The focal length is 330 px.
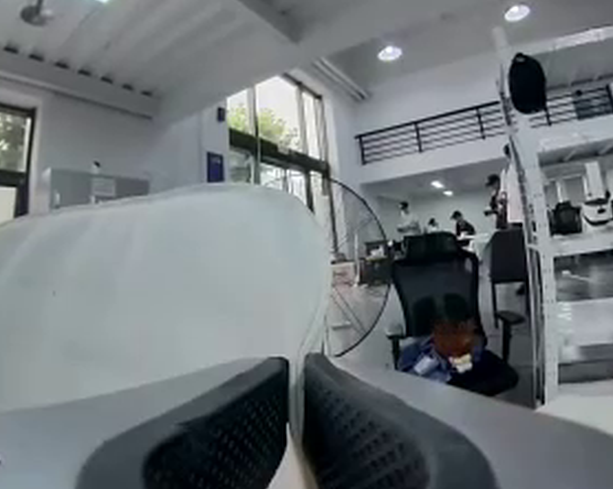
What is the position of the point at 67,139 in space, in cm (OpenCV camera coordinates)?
(-224.1, -91.0, 259.3)

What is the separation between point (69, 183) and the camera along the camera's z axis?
2.27 m

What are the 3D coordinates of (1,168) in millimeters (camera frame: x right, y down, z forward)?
(-2782, -587, 2327)

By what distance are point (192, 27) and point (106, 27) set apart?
2.282ft

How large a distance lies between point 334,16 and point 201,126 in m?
2.44

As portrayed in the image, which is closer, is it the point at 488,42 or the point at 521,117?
the point at 521,117

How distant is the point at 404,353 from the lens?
1.72 m

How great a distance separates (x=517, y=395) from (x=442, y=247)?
3.335 feet

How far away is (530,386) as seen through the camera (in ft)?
5.94

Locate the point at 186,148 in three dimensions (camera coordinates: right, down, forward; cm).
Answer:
(-147.5, -114.7, 381.1)

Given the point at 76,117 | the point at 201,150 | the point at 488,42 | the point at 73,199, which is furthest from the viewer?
the point at 488,42

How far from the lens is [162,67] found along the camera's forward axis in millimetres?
2720

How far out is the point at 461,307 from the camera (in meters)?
1.90

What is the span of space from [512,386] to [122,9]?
10.909ft

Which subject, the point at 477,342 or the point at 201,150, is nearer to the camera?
the point at 477,342

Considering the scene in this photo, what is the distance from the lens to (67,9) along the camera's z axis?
1.71 meters

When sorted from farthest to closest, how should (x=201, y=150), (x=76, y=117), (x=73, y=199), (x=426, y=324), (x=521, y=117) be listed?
(x=201, y=150) > (x=76, y=117) > (x=73, y=199) > (x=426, y=324) > (x=521, y=117)

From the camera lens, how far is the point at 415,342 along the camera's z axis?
71.07 inches

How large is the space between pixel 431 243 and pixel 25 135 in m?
3.63

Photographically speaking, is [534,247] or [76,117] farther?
[76,117]

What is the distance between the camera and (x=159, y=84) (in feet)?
9.98

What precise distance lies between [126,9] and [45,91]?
4.132 ft

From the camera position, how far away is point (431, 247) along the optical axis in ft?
6.61
